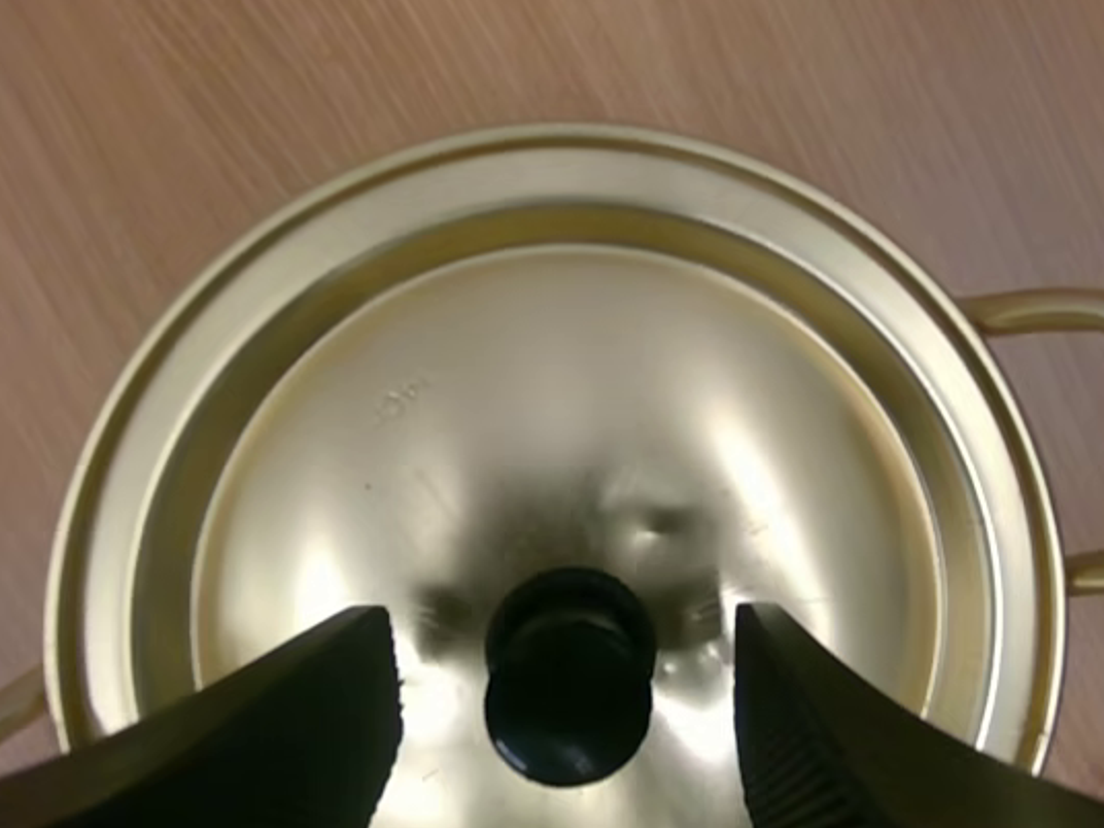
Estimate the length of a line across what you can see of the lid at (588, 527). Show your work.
Physical size ≈ 16.6 cm
Opposite edges: (62, 527), (1051, 527)
Apparent size = 1051 − 62 = 989 px
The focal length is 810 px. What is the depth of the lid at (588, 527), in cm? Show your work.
Depth = focal length × physical size ÷ apparent size = 810 × 16.6 ÷ 989 = 13.6 cm
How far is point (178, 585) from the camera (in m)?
0.14
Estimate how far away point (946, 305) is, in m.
0.14
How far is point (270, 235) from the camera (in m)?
0.13
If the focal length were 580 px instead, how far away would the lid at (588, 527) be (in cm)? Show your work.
Depth = focal length × physical size ÷ apparent size = 580 × 16.6 ÷ 989 = 9.7 cm
